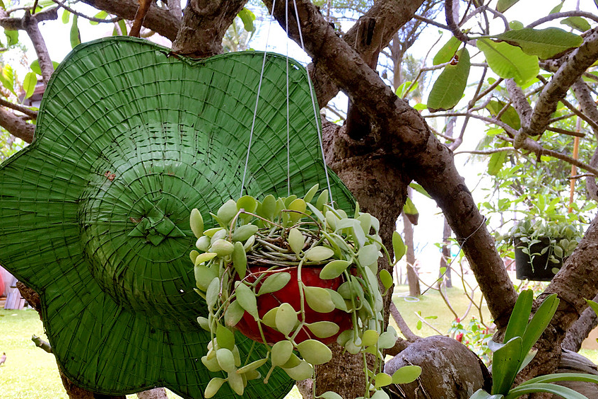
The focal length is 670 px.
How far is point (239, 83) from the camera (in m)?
0.92
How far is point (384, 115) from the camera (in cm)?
104.0
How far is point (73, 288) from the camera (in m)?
0.94
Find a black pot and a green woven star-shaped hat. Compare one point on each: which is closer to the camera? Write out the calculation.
Black pot: at (534, 259), depth ≈ 201.3 cm
Green woven star-shaped hat: at (144, 202), depth ≈ 85.6 cm
Compare the depths: 85.6 < 201.3
Closer: green woven star-shaped hat
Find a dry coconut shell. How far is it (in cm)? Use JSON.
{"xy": [436, 384], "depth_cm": 106.5}
